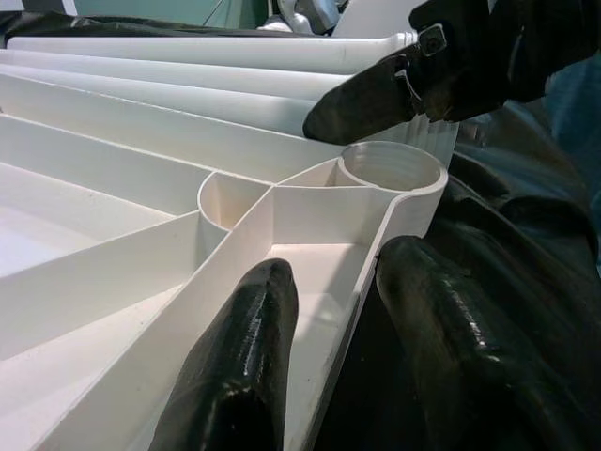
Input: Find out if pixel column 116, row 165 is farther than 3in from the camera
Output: yes
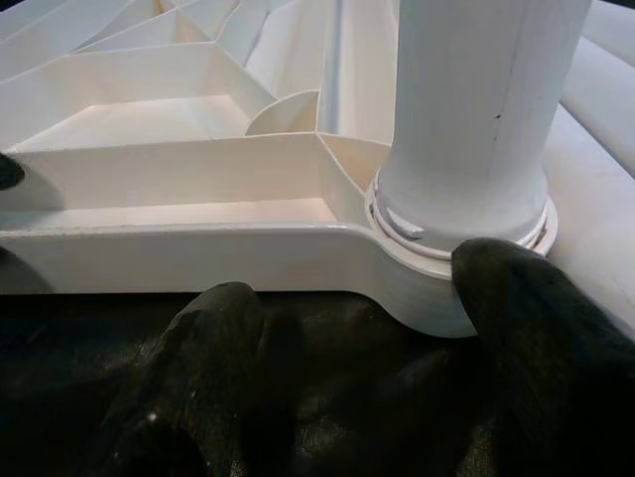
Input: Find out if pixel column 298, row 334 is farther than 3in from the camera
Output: yes
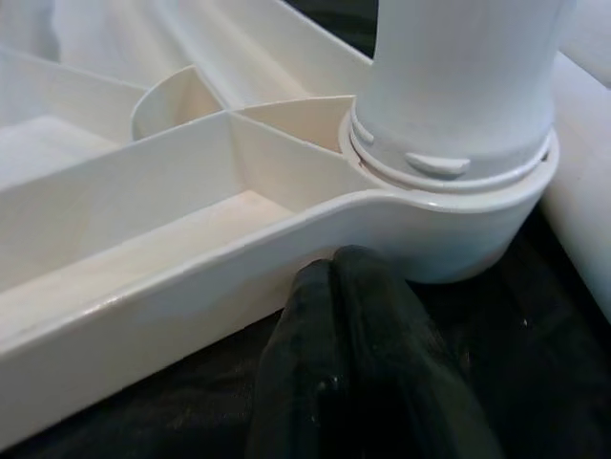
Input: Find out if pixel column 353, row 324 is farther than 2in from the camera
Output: yes
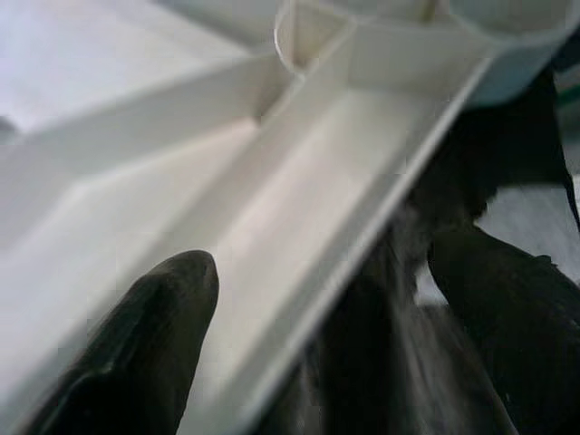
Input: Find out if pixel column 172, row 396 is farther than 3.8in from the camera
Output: no
